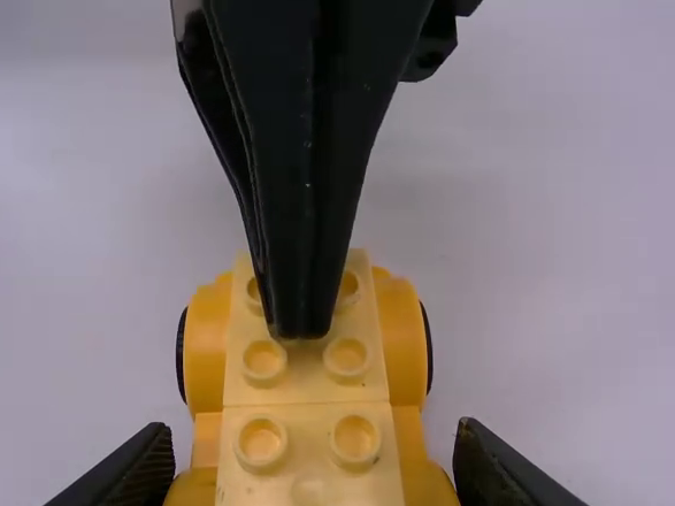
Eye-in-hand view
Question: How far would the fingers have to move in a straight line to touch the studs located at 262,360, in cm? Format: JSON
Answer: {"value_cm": 2.3}

